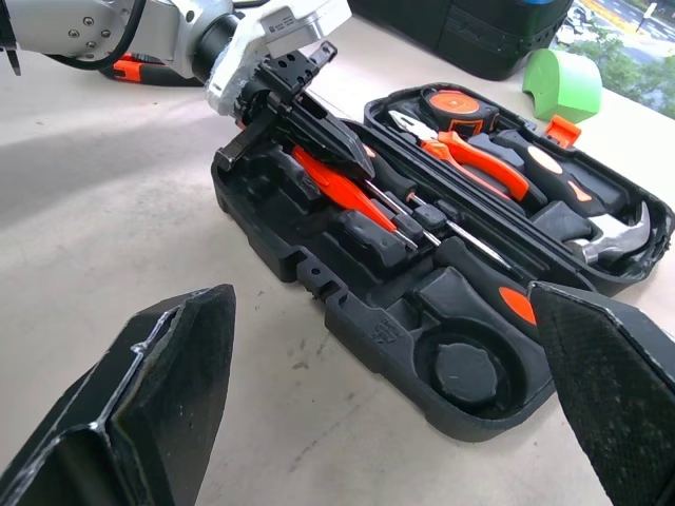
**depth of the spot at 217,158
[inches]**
In this image, the depth of the spot at 217,158 is roughly 10.6 in.

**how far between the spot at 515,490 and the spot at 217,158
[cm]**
The estimated distance from the spot at 217,158 to the spot at 515,490 is 24.8 cm.

